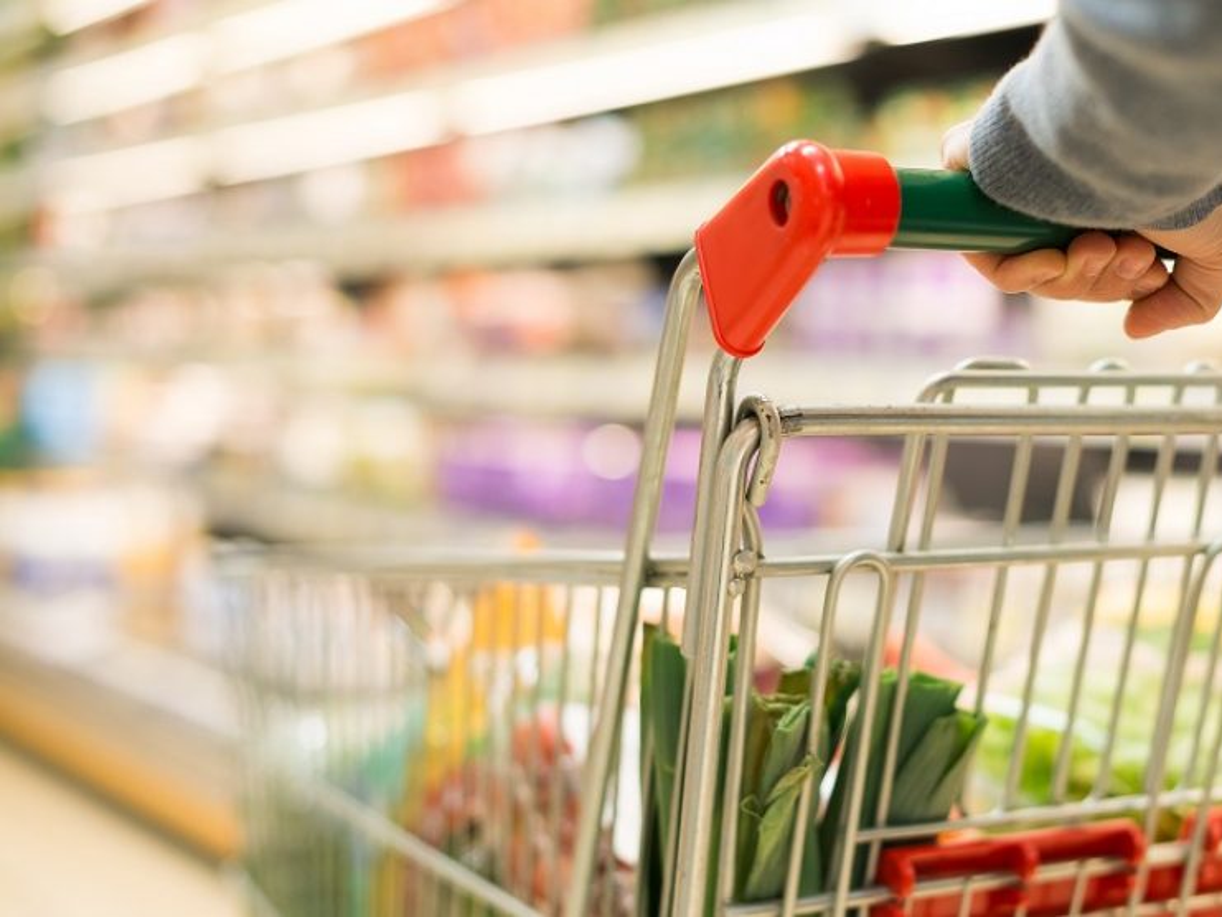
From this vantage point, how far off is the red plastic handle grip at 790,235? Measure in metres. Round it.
about 0.80 metres
